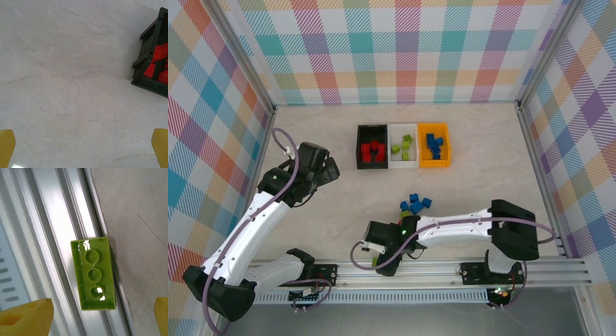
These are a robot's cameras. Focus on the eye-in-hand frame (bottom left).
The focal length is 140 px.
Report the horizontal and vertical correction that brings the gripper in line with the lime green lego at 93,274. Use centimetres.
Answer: left: 0.9 cm / up: 0.2 cm
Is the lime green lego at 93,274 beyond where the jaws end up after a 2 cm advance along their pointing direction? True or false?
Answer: true
